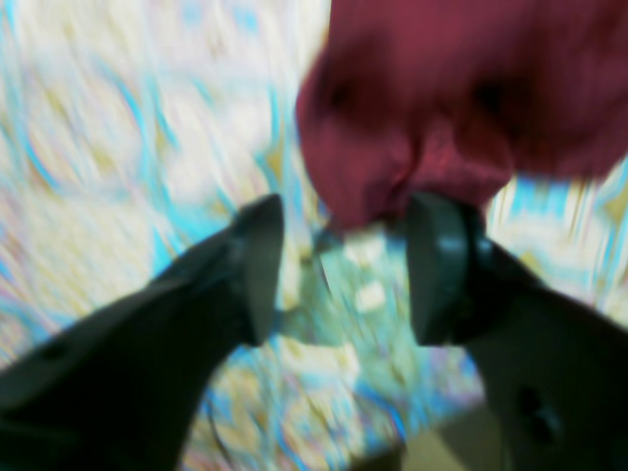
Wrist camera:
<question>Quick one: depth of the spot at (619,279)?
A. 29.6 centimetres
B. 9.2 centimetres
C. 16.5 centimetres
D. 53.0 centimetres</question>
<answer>C</answer>
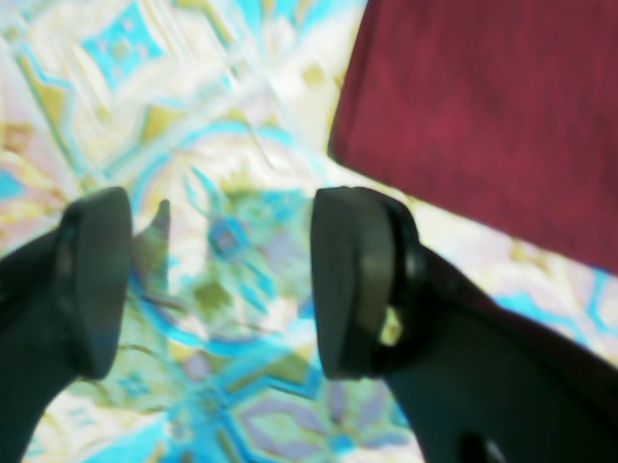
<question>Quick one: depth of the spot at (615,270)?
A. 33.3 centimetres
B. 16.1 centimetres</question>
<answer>B</answer>
